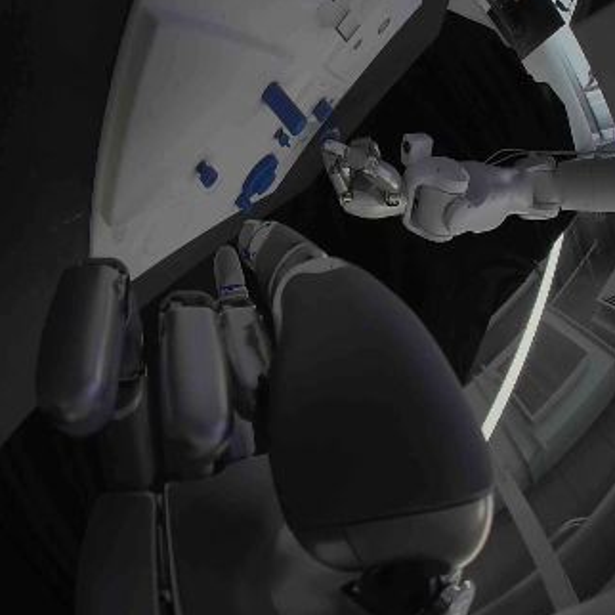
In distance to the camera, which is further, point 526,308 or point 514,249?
point 526,308

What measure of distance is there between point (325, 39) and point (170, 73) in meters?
0.17

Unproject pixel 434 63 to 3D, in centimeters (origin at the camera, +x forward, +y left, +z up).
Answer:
(99.4, -66.3, 98.8)

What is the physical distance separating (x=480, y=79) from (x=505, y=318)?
190.9 cm

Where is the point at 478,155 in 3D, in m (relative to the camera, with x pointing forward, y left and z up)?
(1.059, -0.880, 0.611)

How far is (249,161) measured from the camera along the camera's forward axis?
0.939 ft

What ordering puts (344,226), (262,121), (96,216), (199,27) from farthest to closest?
(344,226) → (262,121) → (96,216) → (199,27)

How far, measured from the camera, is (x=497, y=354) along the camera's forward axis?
2042 millimetres

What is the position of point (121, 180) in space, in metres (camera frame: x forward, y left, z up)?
(0.112, 0.102, 0.056)

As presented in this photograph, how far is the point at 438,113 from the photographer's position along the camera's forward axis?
1.01 metres

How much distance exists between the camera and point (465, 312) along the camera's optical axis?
1146mm

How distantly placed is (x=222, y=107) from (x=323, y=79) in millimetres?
173

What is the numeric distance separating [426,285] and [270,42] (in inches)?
44.02

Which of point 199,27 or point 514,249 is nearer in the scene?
point 199,27

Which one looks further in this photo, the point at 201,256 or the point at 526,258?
the point at 526,258

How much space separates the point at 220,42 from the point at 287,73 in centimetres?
8.8

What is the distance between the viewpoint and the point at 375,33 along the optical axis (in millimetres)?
237

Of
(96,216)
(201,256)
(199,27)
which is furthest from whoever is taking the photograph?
(201,256)

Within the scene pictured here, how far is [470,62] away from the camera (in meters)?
0.99

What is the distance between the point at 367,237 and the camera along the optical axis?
3.438ft

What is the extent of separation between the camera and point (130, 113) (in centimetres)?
8.9

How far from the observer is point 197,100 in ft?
0.40

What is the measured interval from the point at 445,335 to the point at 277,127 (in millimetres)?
1156
